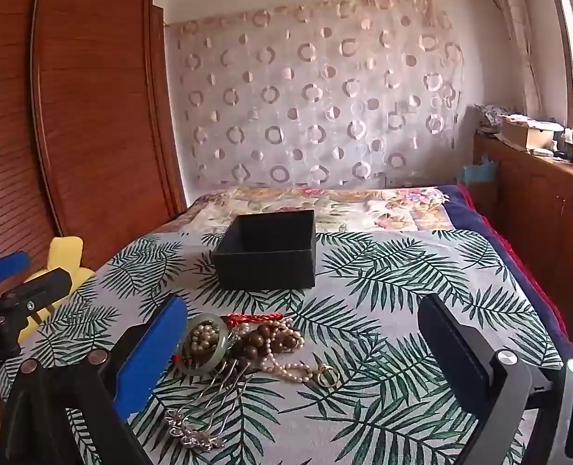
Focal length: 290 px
which one closer to camera, the silver hair comb located at x=198, y=424 or the spot at x=517, y=232? Reply in plain English.
Answer: Of the spot at x=517, y=232 and the silver hair comb located at x=198, y=424, the one nearer the lens is the silver hair comb located at x=198, y=424.
i need the depth for the spot at x=422, y=121
Reply in plain English.
Answer: The range from the camera to the spot at x=422, y=121 is 6.1 feet.
How much distance separates the camera from the spot at x=213, y=276? Reply in plain English.
Answer: From the viewpoint of this photo, the spot at x=213, y=276 is 1.4 feet away.
From the spot at x=517, y=232, how far is the silver hair comb located at x=198, y=424? Reply in plain English.
Answer: The distance separating the spot at x=517, y=232 and the silver hair comb located at x=198, y=424 is roughly 6.0 feet.
The spot at x=368, y=395: more than 0.34 feet from the lens or not? True or false?
Answer: True.
Distance of the spot at x=522, y=81 from the lens? Reply in plain English.
Answer: The spot at x=522, y=81 lies at roughly 4.1 feet from the camera.
Compared with the spot at x=326, y=216, is the spot at x=482, y=122 closer to the camera? True or false?
Answer: False.
